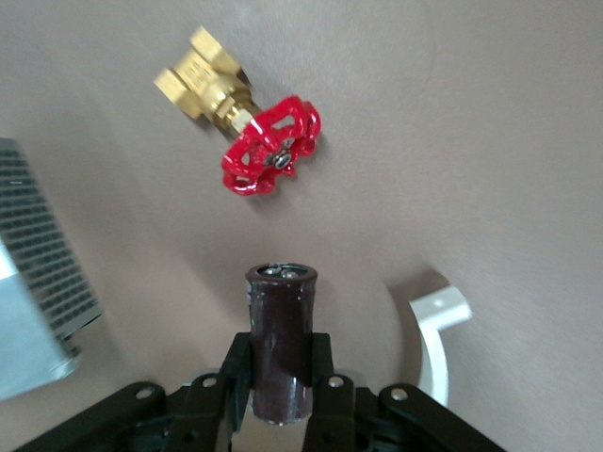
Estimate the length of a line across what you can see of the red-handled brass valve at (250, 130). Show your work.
True size ~ 6.9 cm
Opposite edges: (175, 67), (293, 166)
Size in the image = sqrt((293 - 175)**2 + (166 - 67)**2) = 154 px
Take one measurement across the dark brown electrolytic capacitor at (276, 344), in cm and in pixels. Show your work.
True size ~ 2.5 cm
Opposite edges: (252, 344), (312, 344)
Size in the image = 312 - 252 = 60 px
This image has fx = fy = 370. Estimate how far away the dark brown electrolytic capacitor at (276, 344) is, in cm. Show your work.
Depth = focal length * true size / size in the image = 370 * 2.5 / 60 = 15.4 cm
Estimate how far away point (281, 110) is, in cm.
14.0
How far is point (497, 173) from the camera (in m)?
0.184
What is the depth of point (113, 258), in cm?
20.3
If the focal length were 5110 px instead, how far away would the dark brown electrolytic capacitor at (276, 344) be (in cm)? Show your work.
Depth = focal length * true size / size in the image = 5110 * 2.5 / 60 = 212.9 cm
